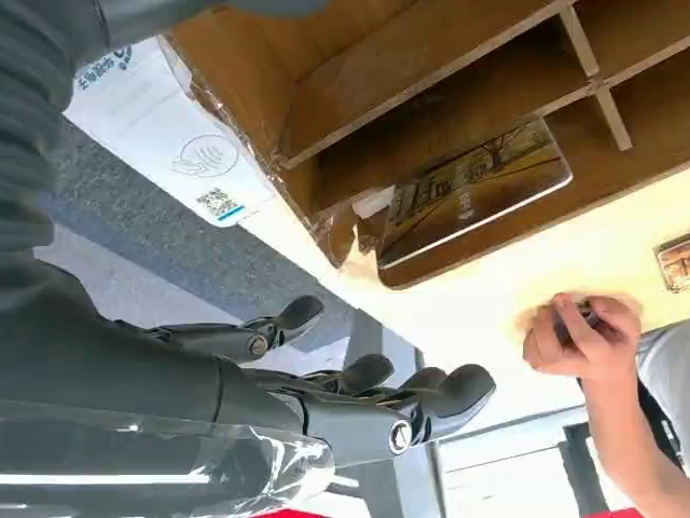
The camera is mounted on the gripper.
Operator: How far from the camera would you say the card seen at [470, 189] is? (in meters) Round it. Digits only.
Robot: 0.13
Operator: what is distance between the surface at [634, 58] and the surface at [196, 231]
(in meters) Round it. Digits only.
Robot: 1.47
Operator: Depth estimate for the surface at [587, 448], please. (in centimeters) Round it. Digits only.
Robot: 308
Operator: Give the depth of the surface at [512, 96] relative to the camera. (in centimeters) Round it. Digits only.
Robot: 15
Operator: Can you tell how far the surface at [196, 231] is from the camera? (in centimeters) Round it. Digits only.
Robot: 149
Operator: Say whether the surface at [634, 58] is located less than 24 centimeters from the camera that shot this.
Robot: Yes.
